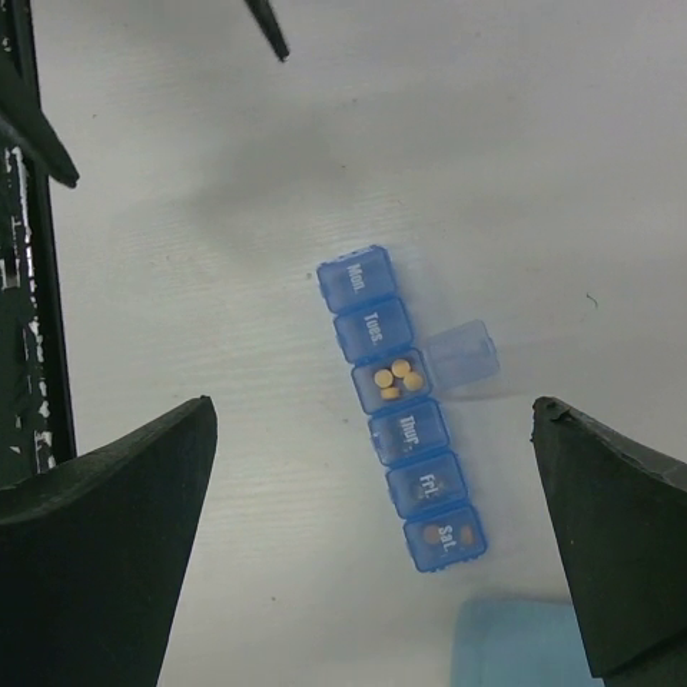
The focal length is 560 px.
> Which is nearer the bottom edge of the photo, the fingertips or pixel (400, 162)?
The fingertips are closer to the bottom edge than pixel (400, 162).
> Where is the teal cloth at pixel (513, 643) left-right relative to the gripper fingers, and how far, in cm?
Roughly 7.1 centimeters to the right for the teal cloth at pixel (513, 643).
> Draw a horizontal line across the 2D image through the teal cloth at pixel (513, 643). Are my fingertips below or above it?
In the 2D image, the fingertips are above the teal cloth at pixel (513, 643).
